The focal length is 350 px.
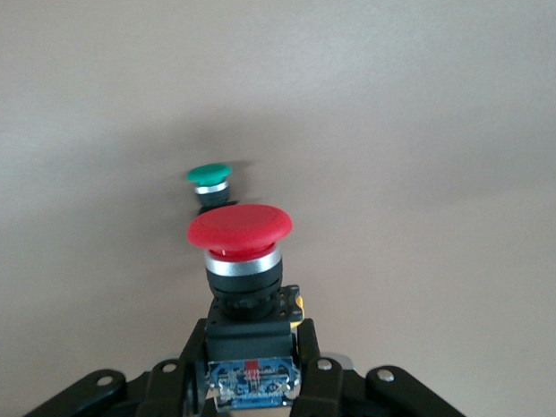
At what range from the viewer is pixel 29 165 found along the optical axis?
31.8 centimetres

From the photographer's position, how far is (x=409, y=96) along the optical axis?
30.5 centimetres

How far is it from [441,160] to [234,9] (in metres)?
0.227

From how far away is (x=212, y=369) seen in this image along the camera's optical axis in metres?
0.135

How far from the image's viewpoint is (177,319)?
1.224ft

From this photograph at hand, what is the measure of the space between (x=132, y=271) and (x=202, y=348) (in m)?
0.251

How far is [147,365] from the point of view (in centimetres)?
39.1

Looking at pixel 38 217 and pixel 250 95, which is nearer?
pixel 250 95

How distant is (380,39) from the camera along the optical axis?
0.290 metres

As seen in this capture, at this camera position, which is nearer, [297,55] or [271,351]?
[271,351]

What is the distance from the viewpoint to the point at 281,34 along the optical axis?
288 millimetres

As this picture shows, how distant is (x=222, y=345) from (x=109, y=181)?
248mm

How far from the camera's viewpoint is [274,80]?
11.77 inches

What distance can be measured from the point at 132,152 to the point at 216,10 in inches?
5.60

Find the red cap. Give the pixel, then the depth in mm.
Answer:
[240,228], 130 mm

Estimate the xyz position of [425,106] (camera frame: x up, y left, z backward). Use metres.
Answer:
(0.091, -0.132, -0.309)

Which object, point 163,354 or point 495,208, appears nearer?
point 495,208

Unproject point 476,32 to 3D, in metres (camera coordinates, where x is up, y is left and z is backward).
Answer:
(0.148, -0.168, -0.290)
